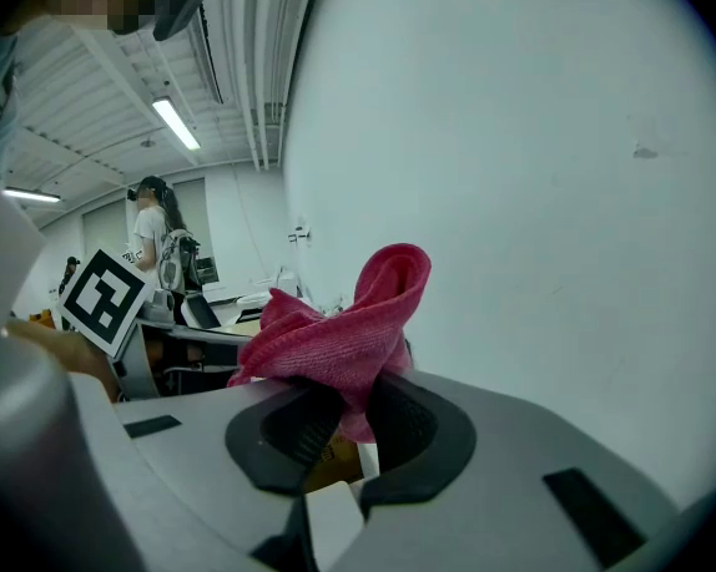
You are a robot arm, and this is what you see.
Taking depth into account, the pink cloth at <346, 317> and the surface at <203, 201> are 432.2 cm apart.
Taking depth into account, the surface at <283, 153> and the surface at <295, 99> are 130.4 cm apart.
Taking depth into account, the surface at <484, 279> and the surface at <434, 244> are 11.6 cm apart.
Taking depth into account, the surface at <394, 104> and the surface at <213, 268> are 397.9 cm apart.
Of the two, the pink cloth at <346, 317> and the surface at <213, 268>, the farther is the surface at <213, 268>.
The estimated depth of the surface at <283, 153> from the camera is 239.2 cm.
